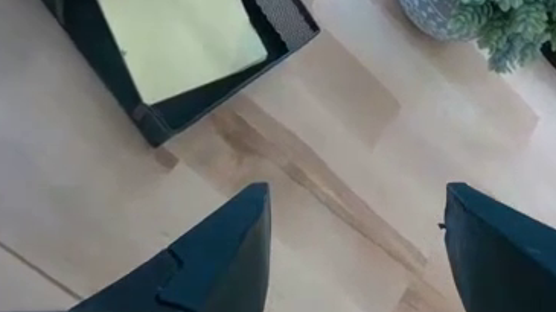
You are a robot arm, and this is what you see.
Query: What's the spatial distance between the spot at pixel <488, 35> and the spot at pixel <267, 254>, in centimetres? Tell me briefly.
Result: 25.0 centimetres
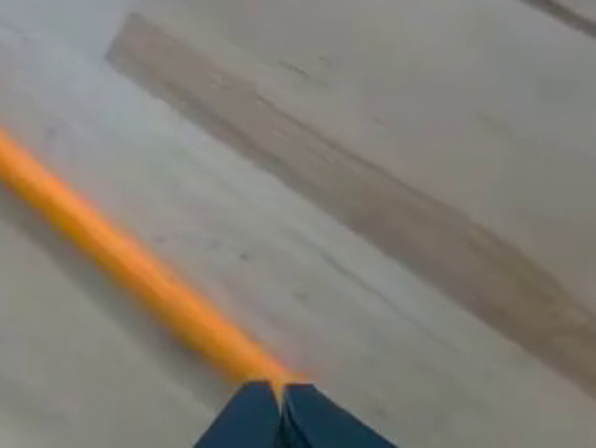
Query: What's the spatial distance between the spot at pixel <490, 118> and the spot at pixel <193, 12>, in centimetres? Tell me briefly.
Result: 5.7 centimetres
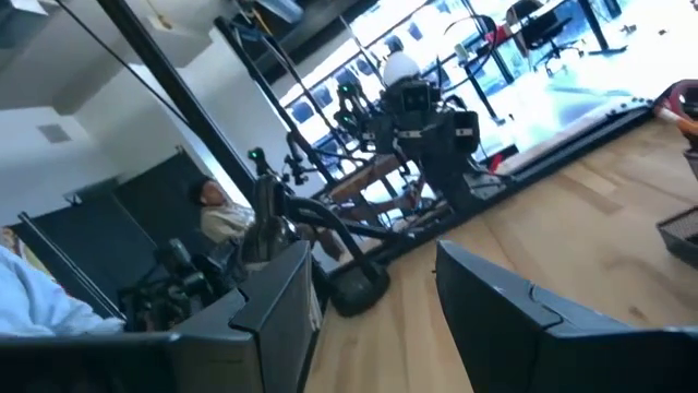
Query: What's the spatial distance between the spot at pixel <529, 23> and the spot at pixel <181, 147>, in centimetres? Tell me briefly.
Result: 421.5 centimetres
